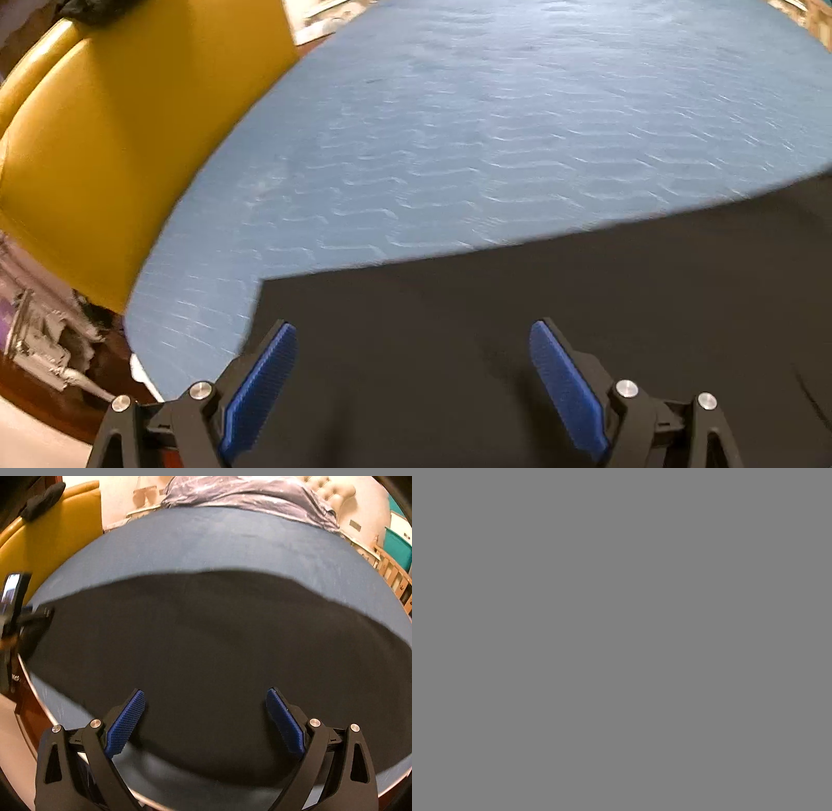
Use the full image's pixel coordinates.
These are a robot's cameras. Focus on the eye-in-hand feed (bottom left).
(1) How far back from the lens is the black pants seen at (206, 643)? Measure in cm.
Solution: about 14.7 cm
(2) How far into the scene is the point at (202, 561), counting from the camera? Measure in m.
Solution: about 0.256 m
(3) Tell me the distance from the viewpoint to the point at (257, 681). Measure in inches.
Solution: about 4.9 in
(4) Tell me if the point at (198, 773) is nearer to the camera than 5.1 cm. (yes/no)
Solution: no
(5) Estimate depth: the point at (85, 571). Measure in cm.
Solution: about 30.3 cm
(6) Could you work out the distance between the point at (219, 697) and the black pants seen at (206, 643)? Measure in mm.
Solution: about 52 mm
